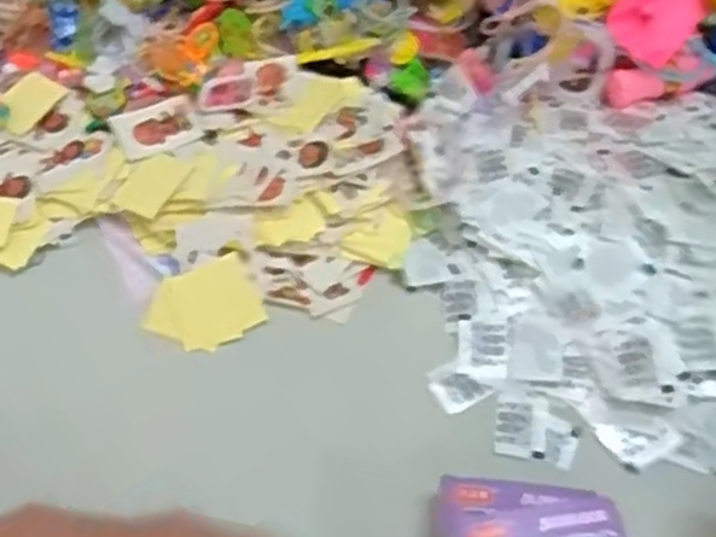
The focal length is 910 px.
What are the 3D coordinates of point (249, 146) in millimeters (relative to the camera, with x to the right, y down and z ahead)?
(-59, -65, 489)

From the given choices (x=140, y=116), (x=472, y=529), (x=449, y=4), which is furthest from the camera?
(x=449, y=4)

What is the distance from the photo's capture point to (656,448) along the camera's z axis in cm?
42.4

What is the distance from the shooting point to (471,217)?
46.9 centimetres

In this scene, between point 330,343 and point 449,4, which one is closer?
point 330,343

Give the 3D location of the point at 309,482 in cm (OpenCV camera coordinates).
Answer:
(-2.2, 9.9, 41.9)

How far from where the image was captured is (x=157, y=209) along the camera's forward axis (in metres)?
0.469

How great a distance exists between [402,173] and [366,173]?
0.065 ft

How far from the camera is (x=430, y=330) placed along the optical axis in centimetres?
45.6

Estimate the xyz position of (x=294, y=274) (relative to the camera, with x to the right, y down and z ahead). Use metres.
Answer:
(-0.033, 0.003, 0.466)

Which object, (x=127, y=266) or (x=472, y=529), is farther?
(x=127, y=266)

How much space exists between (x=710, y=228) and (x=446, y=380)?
0.149m

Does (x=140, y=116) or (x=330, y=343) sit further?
(x=140, y=116)

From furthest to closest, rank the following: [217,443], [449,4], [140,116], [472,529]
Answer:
[449,4] → [140,116] → [217,443] → [472,529]

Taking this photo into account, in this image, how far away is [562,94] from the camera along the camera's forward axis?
529mm

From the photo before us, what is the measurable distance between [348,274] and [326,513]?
123mm

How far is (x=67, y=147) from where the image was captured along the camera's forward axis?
1.618ft

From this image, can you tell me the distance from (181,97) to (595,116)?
23.1 cm

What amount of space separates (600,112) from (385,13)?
0.137m

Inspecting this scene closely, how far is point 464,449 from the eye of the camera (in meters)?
0.424

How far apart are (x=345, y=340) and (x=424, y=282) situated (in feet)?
0.168

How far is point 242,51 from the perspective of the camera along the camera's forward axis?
534 mm

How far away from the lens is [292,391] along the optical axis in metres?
0.438
